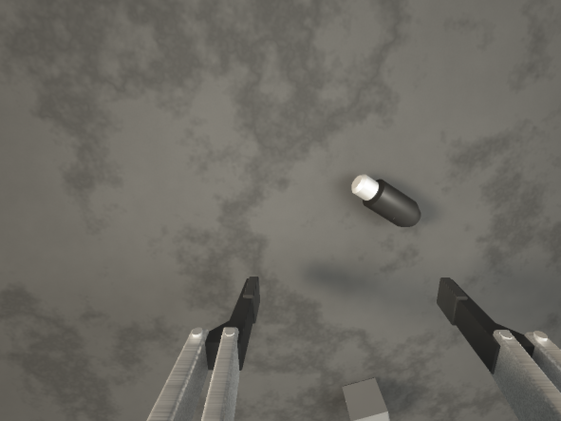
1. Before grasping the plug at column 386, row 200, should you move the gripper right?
Yes.
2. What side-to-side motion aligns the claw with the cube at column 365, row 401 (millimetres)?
Approximately 27 millimetres to the right.
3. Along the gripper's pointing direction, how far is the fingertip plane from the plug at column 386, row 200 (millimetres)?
17 millimetres from the fingertips.
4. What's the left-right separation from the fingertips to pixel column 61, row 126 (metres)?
For pixel column 61, row 126: 0.168 metres to the left.
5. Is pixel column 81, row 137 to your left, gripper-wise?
Yes.
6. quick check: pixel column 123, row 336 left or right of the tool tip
Left!
